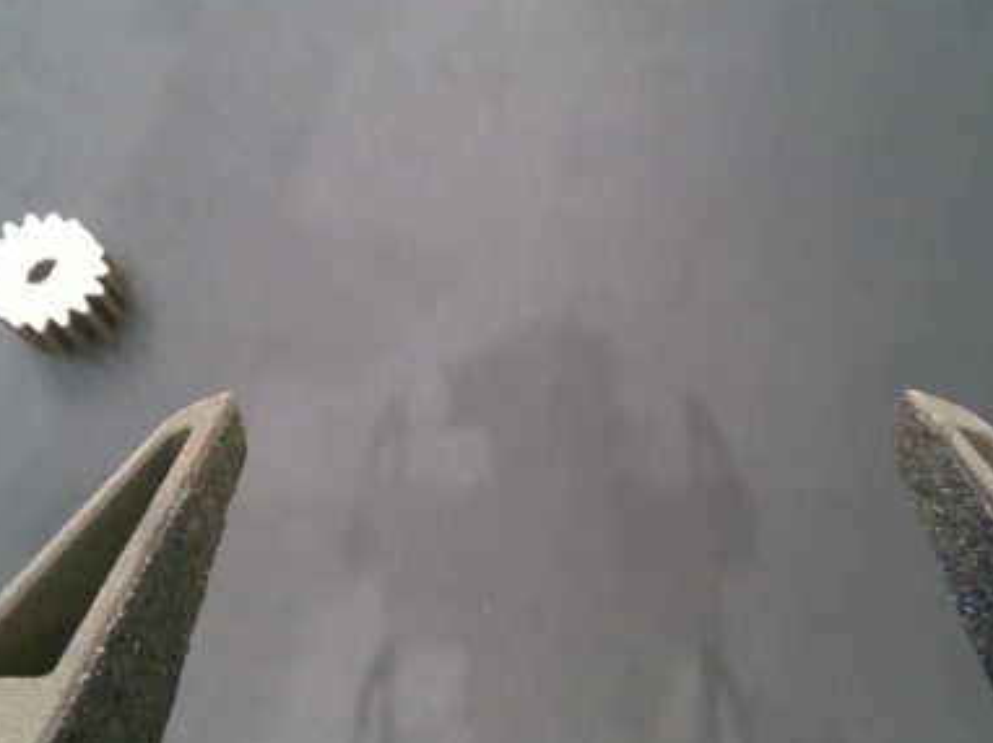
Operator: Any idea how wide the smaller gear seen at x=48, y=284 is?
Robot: The estimated width of the smaller gear seen at x=48, y=284 is 1.9 inches.
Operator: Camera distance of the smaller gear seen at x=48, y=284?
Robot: Relative to the camera, the smaller gear seen at x=48, y=284 sits at a depth of 11.2 inches.
